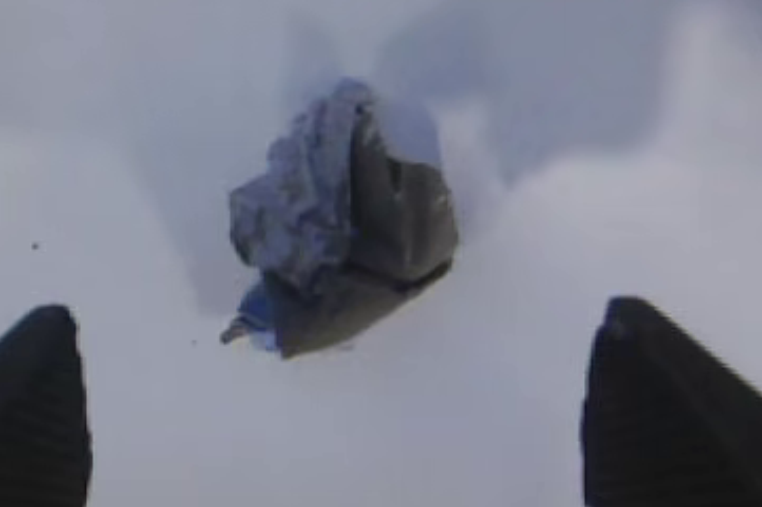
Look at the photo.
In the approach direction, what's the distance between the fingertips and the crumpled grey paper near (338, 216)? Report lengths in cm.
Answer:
2.5 centimeters.
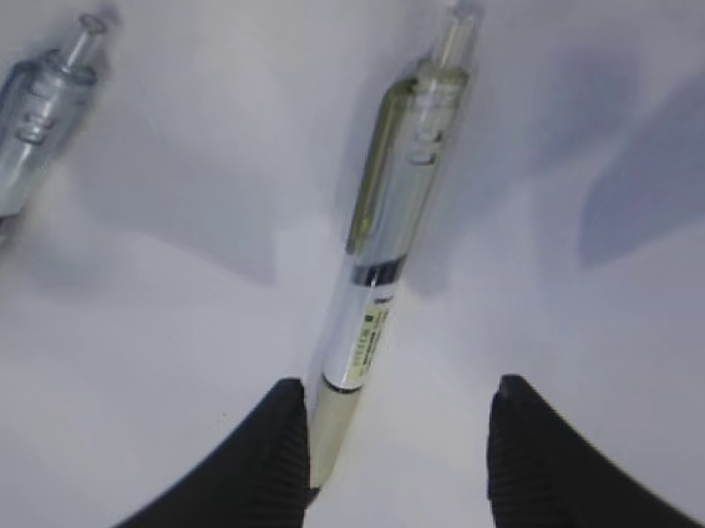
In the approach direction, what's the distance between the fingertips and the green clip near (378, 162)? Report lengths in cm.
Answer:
3.1 centimeters.
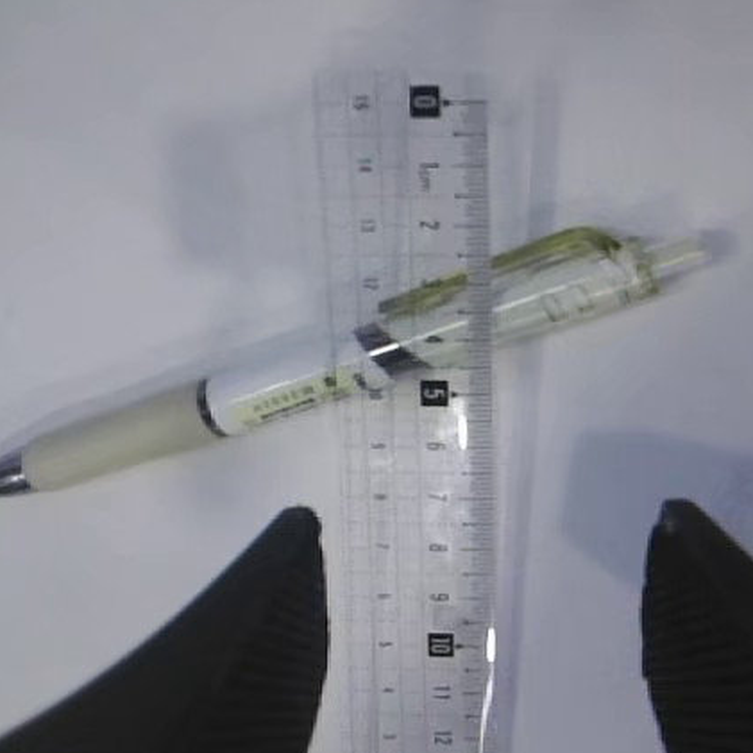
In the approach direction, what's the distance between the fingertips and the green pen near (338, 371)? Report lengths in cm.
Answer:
4.4 centimeters.
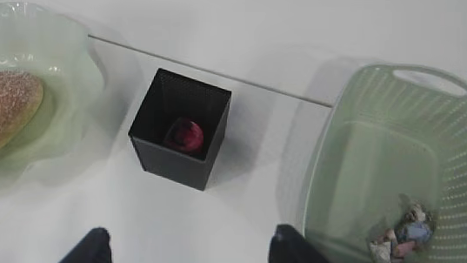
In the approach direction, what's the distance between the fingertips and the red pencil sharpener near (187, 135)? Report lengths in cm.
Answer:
32.4 centimeters.
